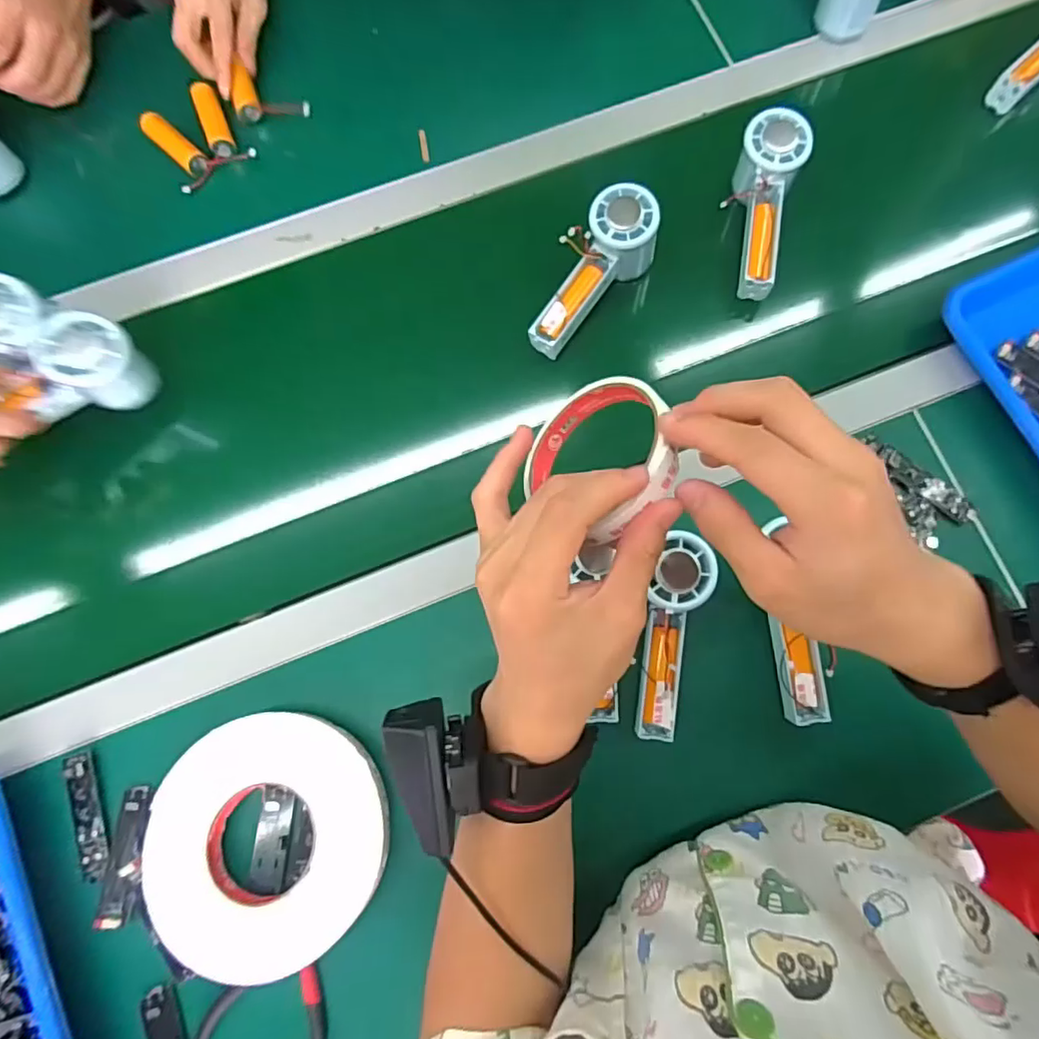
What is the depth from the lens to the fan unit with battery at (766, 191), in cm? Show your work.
Opposite edges: (791, 108), (737, 297)
True size across the view ≈ 18.0 cm
Size in pixels = √((791 − 737)² + (297 − 108)²) = 197 px
Focal length ≈ 570 px
Distance = focal length × true size / size in pixels = 570 × 18.0 / 197 = 52.1 cm
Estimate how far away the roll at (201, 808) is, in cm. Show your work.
Opposite edges: (264, 711), (264, 985)
True size across the view ≈ 19.8 cm
Size in pixels = 985 − 711 = 274 px
Distance = focal length × true size / size in pixels = 570 × 19.8 / 274 = 41.2 cm
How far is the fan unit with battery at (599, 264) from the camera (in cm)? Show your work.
Opposite edges: (654, 197), (529, 342)
True size across the view ≈ 16.7 cm
Size in pixels = √((654 − 529)² + (342 − 197)²) = 191 px
Distance = focal length × true size / size in pixels = 570 × 16.7 / 191 = 49.8 cm
